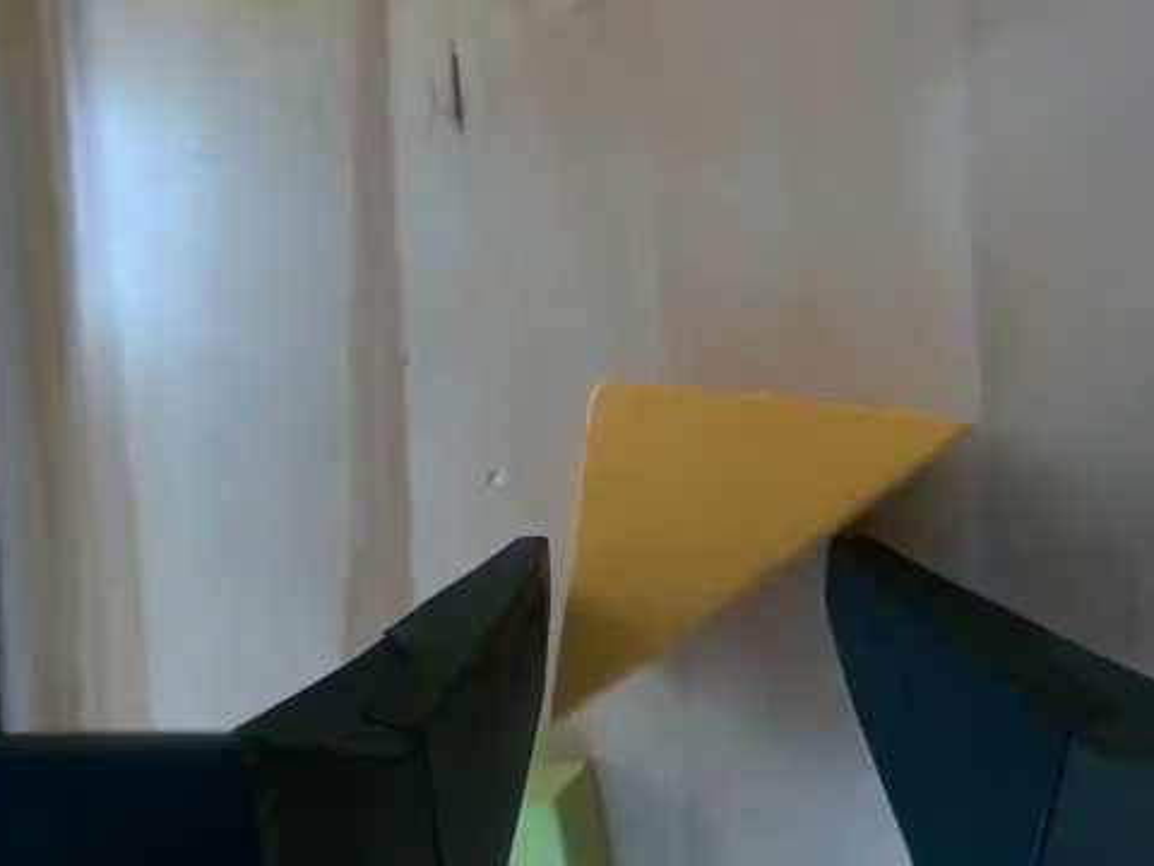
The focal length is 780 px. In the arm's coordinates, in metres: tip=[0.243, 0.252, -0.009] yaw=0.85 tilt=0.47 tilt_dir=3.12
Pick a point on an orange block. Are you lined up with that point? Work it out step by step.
Orange block: pixel (729, 477)
Going straight down, the gripper lands at: (702, 576)
Gap right in the picture ≈ 0.007 m
Gap up in the picture ≈ 0.014 m
Picture right, in the arm's axes = (cos(yaw), sin(yaw)) = (cos(0.85), sin(0.85)) = (0.660, 0.751)
Picture up, in the arm's axes = (-sin(yaw), cos(yaw)) = (-0.751, 0.660)
Move = gap right · picture right + gap up · picture up = 0.007 · (0.660, 0.751) + 0.014 · (-0.751, 0.660) = (-0.006, 0.014) m
Target = tip + move = (0.243, 0.252) + (-0.006, 0.014) = (0.237, 0.266) m
Distance to move = √((-0.006)² + 0.014²) = 0.015 m
Lined up (within 0.02 m)? 0.015 < 0.02, so yes
